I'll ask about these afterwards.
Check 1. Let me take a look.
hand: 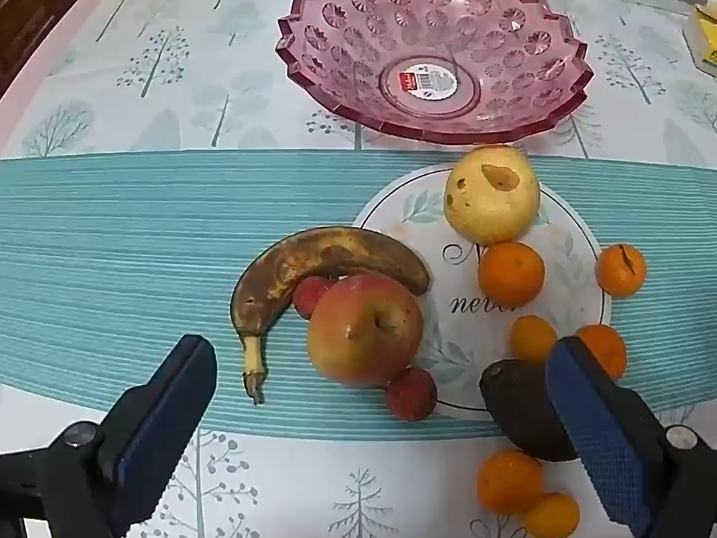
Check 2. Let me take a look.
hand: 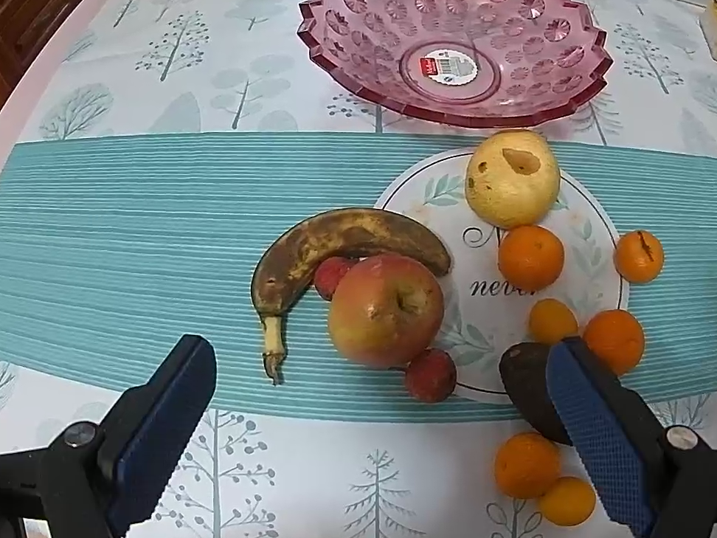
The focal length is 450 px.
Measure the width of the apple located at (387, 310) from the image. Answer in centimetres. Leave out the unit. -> 6.3
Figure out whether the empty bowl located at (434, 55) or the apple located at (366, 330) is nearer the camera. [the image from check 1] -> apple
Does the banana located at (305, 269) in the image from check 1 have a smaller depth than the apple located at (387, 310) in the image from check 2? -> no
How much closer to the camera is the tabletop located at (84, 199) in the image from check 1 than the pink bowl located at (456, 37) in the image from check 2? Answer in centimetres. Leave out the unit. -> 9.7
